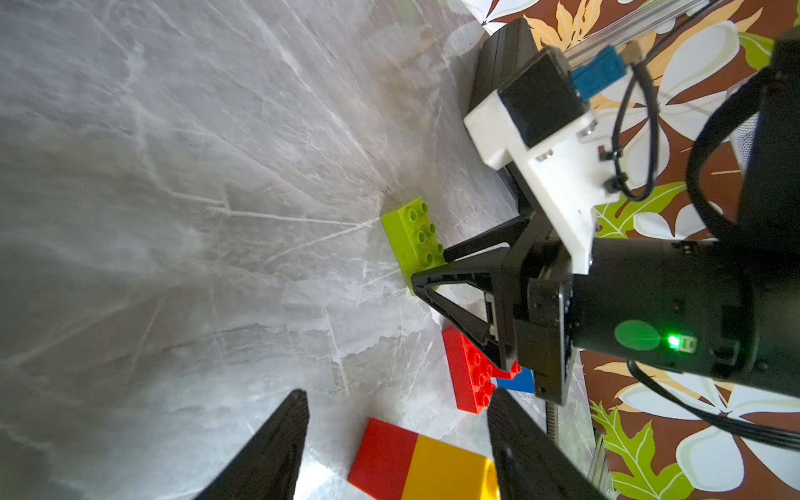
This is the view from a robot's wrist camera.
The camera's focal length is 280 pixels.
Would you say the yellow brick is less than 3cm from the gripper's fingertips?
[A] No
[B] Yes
A
